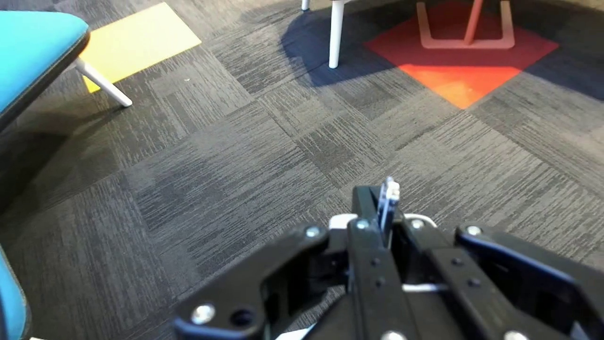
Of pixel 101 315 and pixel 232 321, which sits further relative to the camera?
pixel 101 315

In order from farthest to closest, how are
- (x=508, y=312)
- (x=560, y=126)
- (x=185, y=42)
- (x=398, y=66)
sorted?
(x=185, y=42), (x=398, y=66), (x=560, y=126), (x=508, y=312)

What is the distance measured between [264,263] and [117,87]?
6.312 ft

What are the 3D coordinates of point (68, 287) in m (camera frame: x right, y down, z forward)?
(-0.766, 0.377, 1.125)

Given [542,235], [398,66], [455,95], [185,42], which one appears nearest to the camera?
[542,235]

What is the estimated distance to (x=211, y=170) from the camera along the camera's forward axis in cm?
135.3

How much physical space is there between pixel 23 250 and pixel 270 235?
0.881 metres

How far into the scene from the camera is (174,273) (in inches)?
43.98

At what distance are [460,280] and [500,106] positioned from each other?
151.3 cm

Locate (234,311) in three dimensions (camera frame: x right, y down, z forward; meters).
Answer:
(-0.017, 0.035, 0.086)

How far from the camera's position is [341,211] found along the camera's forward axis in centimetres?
118.3

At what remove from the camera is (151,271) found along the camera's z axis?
3.707 ft

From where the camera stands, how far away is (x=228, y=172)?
1.341 meters

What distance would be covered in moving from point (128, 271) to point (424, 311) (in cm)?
124.9

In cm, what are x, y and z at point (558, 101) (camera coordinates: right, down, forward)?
(99.5, -27.3, 135.8)

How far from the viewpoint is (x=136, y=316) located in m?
1.050

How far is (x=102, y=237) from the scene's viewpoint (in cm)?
122.4

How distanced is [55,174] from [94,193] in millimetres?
236

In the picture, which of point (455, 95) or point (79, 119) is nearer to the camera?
point (455, 95)

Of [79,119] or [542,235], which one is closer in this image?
[542,235]

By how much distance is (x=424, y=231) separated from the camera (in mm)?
123

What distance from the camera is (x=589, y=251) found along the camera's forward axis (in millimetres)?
1002

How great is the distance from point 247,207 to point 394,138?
2.040 feet
